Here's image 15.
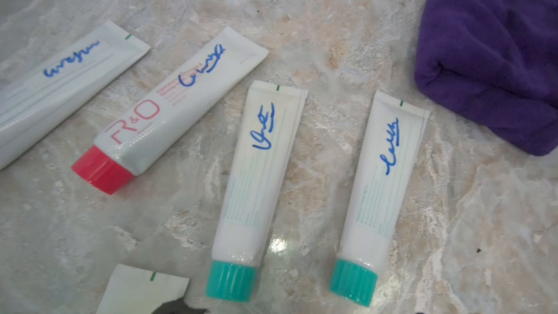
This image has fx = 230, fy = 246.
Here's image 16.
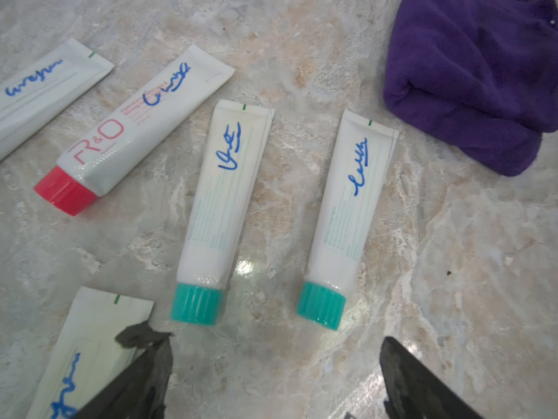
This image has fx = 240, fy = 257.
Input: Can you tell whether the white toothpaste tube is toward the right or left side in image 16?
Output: left
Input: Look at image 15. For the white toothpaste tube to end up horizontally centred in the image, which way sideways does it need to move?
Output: right
